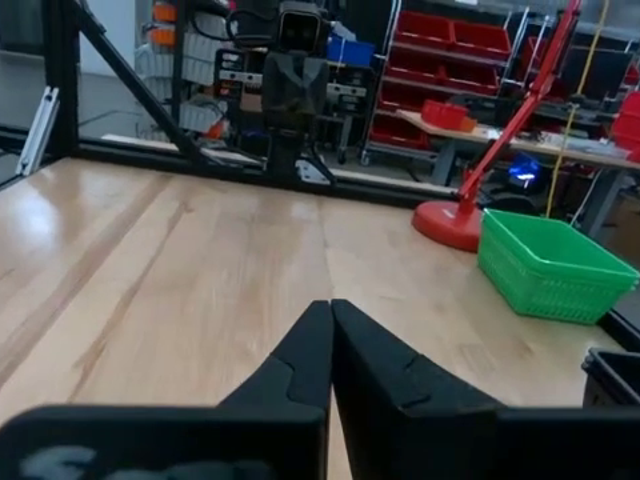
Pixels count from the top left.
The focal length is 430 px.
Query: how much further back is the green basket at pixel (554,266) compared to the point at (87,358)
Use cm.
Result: 15.1 cm
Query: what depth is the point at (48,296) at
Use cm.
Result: 34.1 cm
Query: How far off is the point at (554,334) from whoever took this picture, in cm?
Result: 45.3 cm
